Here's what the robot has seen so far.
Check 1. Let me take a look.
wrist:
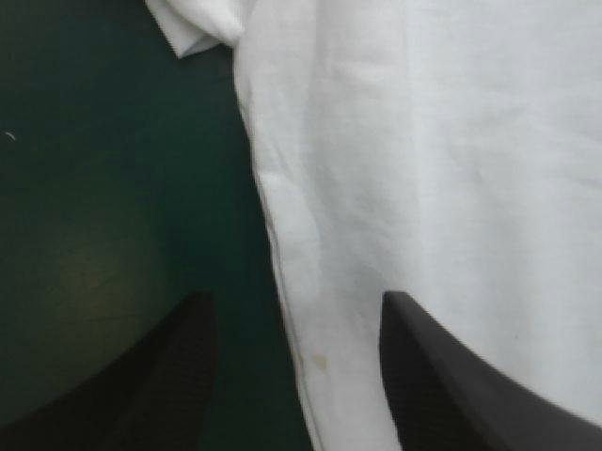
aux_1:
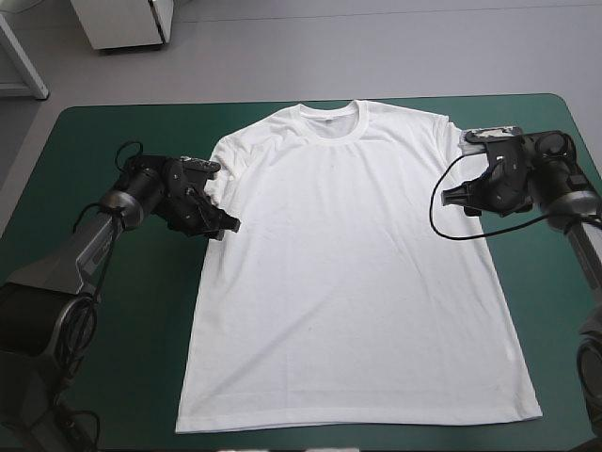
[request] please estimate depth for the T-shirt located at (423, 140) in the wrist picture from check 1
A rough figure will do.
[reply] Around 15 cm.
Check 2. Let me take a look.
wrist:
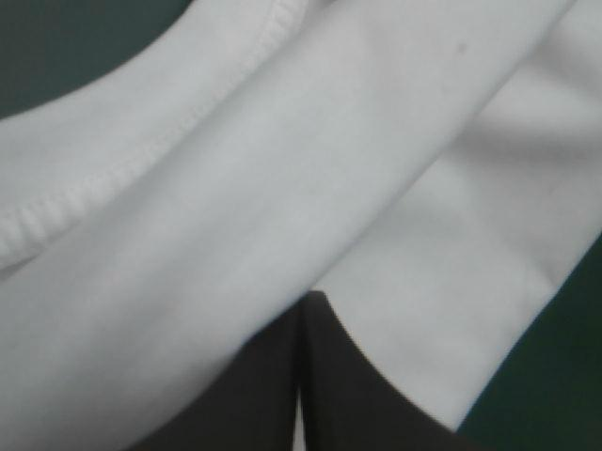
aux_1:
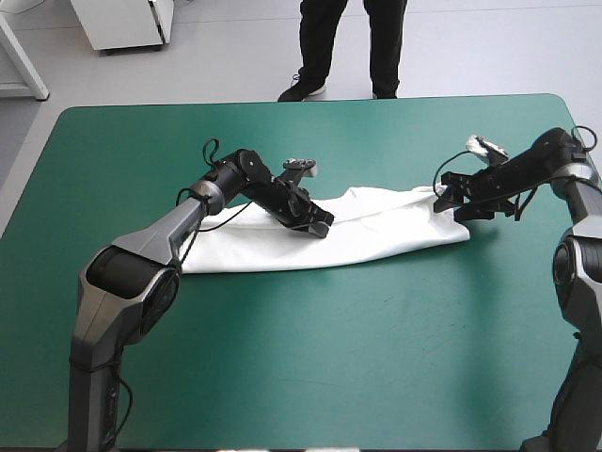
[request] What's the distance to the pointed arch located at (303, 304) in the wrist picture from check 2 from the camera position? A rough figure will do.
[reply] Estimated at 11 cm.
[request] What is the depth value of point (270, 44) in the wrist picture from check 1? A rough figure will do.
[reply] It's 14 cm away.
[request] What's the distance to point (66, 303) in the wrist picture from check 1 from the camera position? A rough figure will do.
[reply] Depth: 15 cm.
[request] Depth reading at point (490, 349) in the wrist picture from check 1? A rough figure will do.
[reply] Somewhere near 16 cm.
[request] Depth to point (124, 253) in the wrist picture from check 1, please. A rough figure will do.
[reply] Roughly 15 cm.
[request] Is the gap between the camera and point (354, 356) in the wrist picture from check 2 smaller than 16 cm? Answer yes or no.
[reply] Yes
